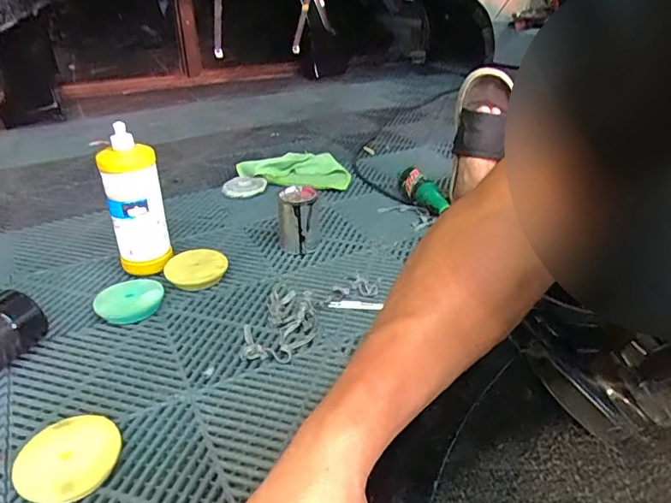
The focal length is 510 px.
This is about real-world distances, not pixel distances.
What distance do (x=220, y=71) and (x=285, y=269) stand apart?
4.237ft

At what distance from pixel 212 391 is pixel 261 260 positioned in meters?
0.30

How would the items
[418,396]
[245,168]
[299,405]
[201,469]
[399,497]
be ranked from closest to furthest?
1. [418,396]
2. [399,497]
3. [201,469]
4. [299,405]
5. [245,168]

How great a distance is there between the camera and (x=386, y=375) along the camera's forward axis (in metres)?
0.27

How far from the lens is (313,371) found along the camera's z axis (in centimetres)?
65.4

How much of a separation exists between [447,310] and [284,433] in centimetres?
34.8

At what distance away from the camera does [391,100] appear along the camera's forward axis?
1715 mm

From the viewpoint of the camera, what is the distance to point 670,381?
37.8 centimetres

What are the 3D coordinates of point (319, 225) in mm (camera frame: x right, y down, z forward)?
(-30, -50, 975)

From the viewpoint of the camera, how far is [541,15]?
6.843 feet

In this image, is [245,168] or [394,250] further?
[245,168]

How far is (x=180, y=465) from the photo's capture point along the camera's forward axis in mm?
544

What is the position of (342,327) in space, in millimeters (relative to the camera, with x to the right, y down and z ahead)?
(10, 107, 724)

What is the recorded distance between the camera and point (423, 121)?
1516 mm

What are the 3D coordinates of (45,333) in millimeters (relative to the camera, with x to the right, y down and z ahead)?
(-398, 112, 701)

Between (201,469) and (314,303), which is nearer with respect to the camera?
(201,469)

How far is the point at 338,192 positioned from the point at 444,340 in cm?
82.0

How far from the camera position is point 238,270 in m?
0.84

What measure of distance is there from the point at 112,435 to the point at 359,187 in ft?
2.35

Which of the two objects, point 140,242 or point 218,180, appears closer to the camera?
point 140,242

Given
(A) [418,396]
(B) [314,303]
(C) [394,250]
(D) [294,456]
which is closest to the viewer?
(D) [294,456]

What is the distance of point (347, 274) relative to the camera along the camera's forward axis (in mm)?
836

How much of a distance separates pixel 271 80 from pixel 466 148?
1193 mm
